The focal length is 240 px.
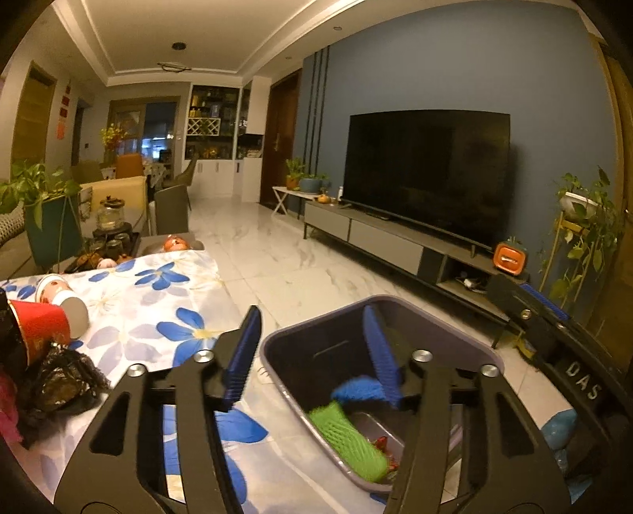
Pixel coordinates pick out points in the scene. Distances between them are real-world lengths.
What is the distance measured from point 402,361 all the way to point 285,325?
41.95 inches

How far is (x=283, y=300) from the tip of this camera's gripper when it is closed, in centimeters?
119.3

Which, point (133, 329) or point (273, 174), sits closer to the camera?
point (133, 329)

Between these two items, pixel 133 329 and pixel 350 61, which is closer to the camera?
pixel 133 329

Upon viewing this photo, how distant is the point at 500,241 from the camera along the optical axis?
1.11 m

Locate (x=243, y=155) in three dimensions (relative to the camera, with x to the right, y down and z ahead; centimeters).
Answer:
(-127.5, -177.3, 398.9)

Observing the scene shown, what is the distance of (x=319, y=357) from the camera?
1.010 ft

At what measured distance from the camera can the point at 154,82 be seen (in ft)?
9.22

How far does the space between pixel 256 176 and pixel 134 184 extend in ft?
9.12

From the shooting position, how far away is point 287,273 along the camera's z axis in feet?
5.28

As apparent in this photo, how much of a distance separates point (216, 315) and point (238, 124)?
4.63 m

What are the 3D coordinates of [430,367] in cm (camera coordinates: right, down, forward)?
(3.9, 3.8, 6.7)

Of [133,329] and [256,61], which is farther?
[256,61]

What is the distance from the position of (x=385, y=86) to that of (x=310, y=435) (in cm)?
223.6

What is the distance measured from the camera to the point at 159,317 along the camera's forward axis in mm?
216

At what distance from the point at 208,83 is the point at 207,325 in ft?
15.87

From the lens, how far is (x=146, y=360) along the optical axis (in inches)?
6.19

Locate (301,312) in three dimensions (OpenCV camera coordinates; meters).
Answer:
(-0.066, 0.299, 1.200)

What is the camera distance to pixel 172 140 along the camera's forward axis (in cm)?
353.7

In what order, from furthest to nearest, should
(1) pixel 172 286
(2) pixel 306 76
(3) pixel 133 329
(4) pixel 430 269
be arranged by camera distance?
(2) pixel 306 76 → (4) pixel 430 269 → (1) pixel 172 286 → (3) pixel 133 329

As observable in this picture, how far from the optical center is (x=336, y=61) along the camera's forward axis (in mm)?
2064

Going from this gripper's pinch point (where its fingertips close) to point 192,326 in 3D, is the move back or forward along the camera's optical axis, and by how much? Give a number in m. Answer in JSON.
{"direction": "forward", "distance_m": 0.088}

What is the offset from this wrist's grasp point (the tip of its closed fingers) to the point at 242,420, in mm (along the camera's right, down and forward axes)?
(-51, 86, 6)

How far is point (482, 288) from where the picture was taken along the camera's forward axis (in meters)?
1.11

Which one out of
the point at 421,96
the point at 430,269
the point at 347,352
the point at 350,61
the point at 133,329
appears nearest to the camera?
the point at 133,329

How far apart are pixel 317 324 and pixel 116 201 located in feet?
2.94

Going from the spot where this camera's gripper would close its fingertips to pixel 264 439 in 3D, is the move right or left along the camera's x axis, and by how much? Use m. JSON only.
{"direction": "left", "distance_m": 0.034}
